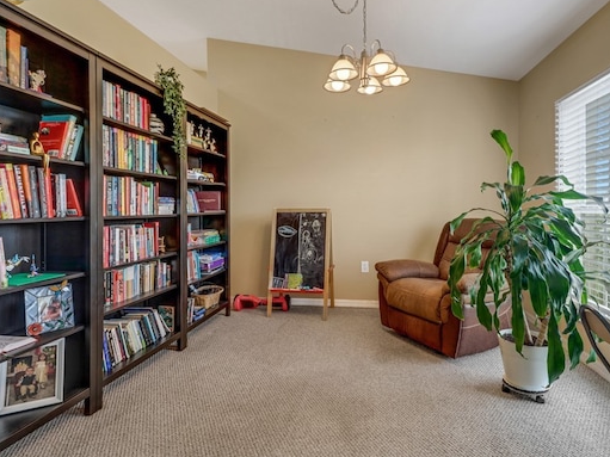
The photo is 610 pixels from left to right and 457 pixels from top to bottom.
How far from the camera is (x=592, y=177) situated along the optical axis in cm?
226

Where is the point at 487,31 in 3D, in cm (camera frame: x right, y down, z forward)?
(150, -161, 260)

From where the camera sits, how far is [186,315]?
272 cm

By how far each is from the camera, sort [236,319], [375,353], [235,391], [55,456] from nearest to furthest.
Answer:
[55,456] < [235,391] < [375,353] < [236,319]

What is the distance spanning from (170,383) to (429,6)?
10.4ft

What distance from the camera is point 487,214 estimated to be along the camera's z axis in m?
3.46

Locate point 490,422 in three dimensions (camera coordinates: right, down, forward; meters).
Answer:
(0.95, 1.00, 1.64)

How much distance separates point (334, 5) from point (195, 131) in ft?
5.34

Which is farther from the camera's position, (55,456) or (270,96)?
(270,96)

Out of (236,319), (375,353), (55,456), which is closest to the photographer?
(55,456)

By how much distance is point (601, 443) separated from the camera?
1.44 meters

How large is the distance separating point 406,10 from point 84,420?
337 centimetres

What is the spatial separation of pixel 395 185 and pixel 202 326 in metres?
2.44

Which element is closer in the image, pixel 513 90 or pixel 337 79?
pixel 337 79

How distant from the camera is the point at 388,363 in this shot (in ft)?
7.72

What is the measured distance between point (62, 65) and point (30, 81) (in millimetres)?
194

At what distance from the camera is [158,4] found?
3.04 metres

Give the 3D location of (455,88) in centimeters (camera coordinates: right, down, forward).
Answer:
(164, -151, 348)

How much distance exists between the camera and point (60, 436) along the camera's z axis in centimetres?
169

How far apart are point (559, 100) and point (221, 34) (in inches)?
130

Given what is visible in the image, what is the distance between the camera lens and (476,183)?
3.51 m

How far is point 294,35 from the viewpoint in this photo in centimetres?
332

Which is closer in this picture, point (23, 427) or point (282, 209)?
point (23, 427)
